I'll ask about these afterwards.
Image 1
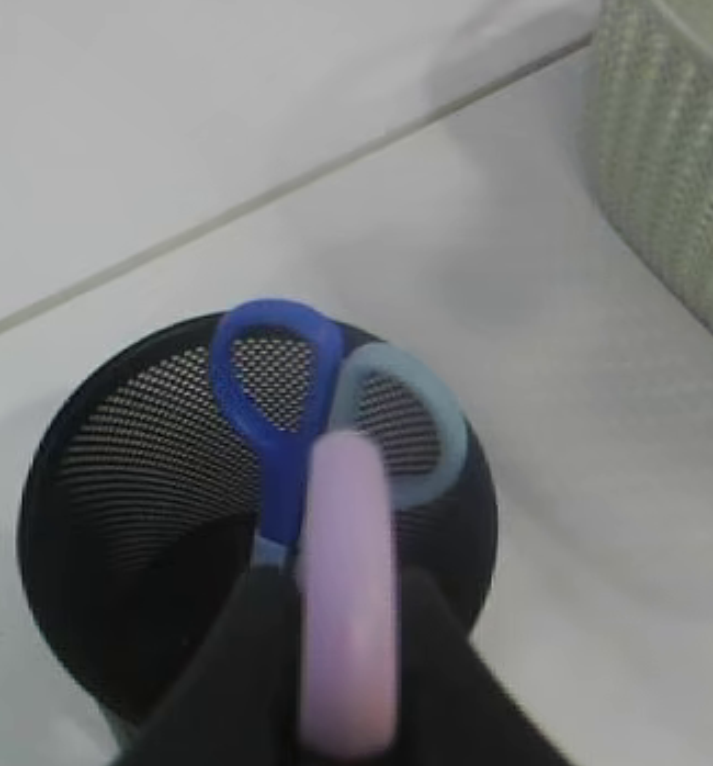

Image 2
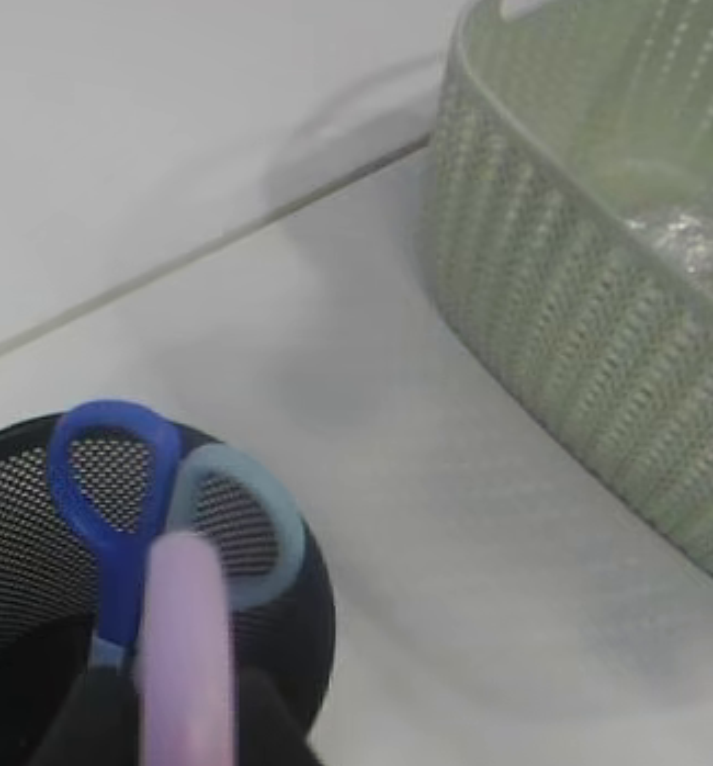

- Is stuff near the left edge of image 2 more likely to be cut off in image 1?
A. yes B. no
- B
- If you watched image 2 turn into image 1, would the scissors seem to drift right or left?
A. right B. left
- A
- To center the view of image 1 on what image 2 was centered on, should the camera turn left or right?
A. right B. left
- A
